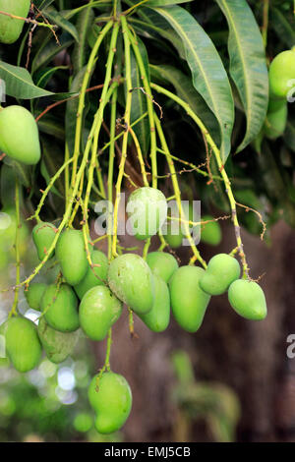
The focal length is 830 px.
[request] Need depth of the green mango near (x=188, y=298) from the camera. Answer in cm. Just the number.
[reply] 107.8
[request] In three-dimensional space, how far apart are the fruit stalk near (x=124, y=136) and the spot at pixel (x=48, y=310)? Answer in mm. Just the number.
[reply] 245
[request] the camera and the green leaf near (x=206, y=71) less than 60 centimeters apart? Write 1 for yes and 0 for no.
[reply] 0
